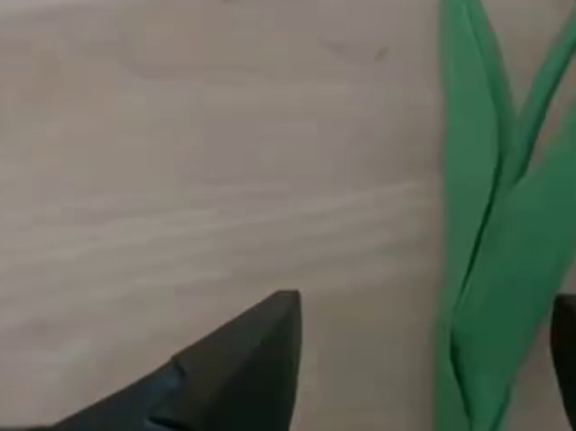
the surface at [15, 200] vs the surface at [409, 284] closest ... surface at [409, 284]
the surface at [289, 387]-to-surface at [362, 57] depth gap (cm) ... 2.7
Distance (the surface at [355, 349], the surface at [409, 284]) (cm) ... 1.9
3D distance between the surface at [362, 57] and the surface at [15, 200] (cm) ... 8.6
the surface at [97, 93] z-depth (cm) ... 13.7
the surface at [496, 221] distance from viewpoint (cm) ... 10.8
